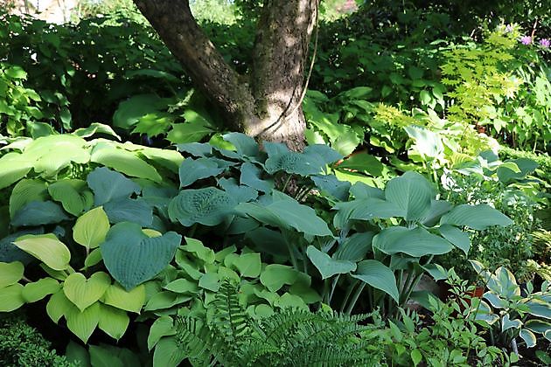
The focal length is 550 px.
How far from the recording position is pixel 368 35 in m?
4.96

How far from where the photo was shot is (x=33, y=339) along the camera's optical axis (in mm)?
1616

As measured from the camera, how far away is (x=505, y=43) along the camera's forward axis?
11.6 ft

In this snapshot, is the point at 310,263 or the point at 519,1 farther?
the point at 519,1

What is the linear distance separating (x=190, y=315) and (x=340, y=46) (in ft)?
10.00

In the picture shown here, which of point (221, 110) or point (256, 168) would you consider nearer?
point (256, 168)

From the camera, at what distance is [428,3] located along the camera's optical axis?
5.51 meters

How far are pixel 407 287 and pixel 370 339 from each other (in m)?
0.55

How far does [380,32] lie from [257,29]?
235 centimetres

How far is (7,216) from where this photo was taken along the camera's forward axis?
2166 millimetres

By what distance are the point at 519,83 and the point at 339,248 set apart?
221cm

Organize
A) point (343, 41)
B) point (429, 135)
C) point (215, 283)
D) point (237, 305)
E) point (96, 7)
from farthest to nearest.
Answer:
1. point (96, 7)
2. point (343, 41)
3. point (429, 135)
4. point (215, 283)
5. point (237, 305)

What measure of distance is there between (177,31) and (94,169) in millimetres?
866

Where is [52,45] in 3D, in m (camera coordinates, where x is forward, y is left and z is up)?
(3.35, 1.36, 0.85)

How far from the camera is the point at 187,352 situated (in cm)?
148

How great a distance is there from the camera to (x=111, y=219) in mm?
1966

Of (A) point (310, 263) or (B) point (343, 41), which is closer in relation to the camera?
(A) point (310, 263)

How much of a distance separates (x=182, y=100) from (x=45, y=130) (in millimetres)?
789

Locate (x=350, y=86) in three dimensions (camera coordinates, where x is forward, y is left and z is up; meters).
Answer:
(3.97, -0.54, 0.71)

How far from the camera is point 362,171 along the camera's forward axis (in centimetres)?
310

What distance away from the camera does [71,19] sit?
32.8 ft

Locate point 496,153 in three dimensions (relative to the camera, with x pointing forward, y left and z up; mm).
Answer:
(3266, -1312, 179)

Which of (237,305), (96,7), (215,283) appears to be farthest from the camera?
(96,7)
